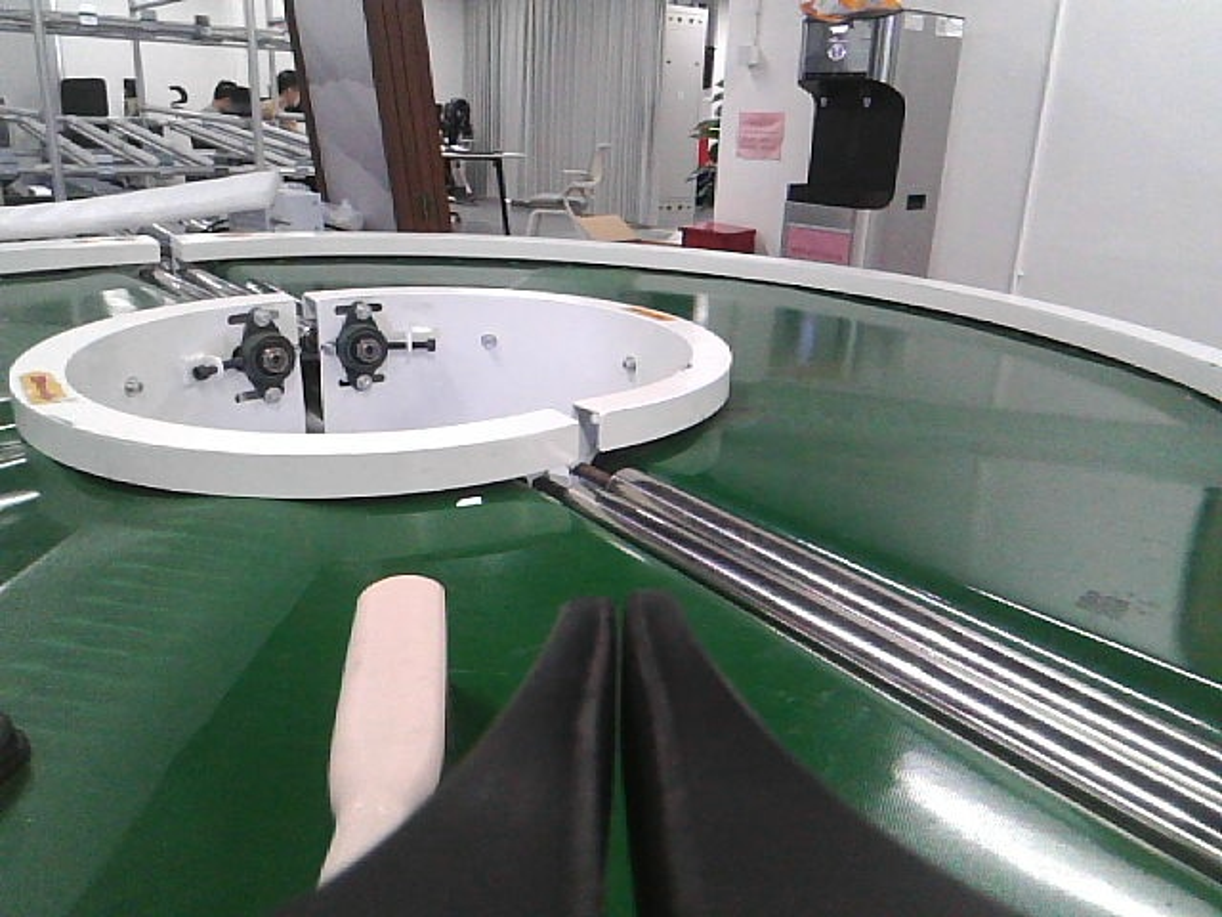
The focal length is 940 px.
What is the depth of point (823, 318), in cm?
131.4
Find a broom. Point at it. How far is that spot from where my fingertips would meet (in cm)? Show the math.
Where the fingertips would meet: pixel (614, 662), depth ≈ 12.0 cm
Broom: pixel (392, 709), depth ≈ 32.7 cm
Forward = object depth - fingertip depth = 32.7 - 12.0 = 20.7 cm
Right of the fingertips ≈ -7.7 cm
Down from the fingertips ≈ 6.8 cm
Straight-line distance = √(forward² + right² + down²) = √(20.7² + (-7.7)² + 6.8²) = 23.1 cm
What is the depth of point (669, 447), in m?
0.779
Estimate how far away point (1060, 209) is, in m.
3.384
